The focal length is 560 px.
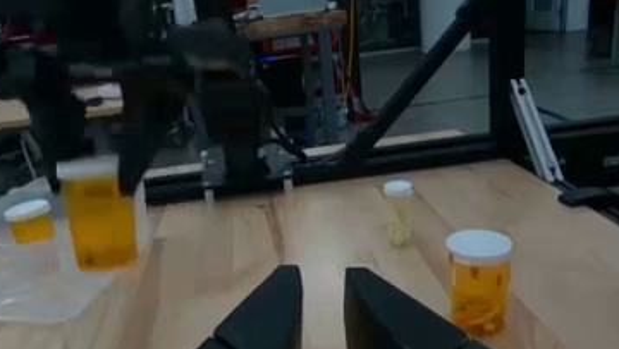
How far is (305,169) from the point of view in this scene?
76.7cm

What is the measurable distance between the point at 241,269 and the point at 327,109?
7.565 feet

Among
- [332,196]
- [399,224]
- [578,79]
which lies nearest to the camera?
[399,224]

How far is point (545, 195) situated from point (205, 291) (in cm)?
40.4

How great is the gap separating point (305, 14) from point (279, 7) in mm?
123

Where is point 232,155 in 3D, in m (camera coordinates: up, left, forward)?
(0.025, 0.104, 0.753)

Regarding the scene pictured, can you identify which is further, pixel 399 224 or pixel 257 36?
pixel 257 36

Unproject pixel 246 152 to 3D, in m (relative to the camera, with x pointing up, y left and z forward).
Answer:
(0.030, 0.086, 0.753)

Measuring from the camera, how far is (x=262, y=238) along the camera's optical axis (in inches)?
24.10

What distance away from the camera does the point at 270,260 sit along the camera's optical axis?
1.830 ft

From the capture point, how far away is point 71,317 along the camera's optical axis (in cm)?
48.2

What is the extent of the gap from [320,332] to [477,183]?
0.36 m

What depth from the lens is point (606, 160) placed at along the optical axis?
2.609 feet

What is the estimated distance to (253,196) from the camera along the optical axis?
0.75m

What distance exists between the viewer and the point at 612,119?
2.708 ft

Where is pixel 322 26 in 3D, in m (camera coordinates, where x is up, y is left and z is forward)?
(0.629, -0.052, 2.417)

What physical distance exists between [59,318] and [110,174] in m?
0.23

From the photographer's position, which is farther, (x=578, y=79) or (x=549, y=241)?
(x=578, y=79)

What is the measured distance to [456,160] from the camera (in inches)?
31.06

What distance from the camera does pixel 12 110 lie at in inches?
93.01

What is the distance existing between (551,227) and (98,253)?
0.44 metres

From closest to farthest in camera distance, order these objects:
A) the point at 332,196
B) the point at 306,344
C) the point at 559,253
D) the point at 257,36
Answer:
1. the point at 306,344
2. the point at 559,253
3. the point at 332,196
4. the point at 257,36

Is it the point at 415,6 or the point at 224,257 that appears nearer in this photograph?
the point at 224,257
